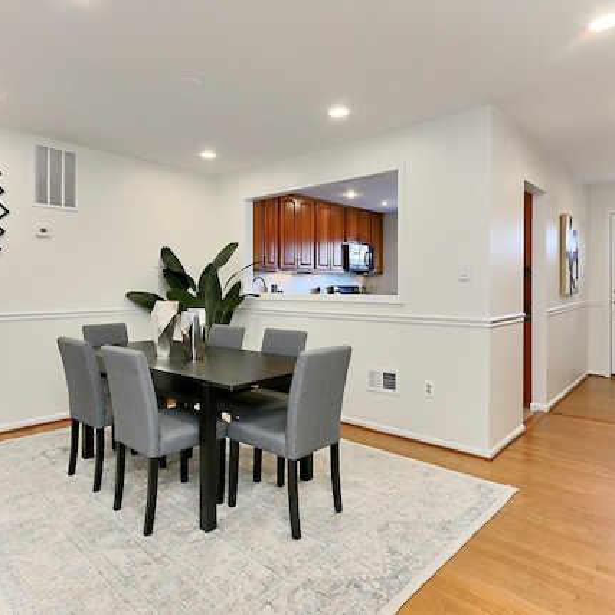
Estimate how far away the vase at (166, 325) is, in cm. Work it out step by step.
Endpoints: (166, 300), (158, 358)
True size ~ 38.3 cm
Apparent size = sqrt((166 - 158)**2 + (358 - 300)**2) = 59 px
Focal length ~ 460 px
Depth = focal length * true size / apparent size = 460 * 38.3 / 59 = 298.6 cm
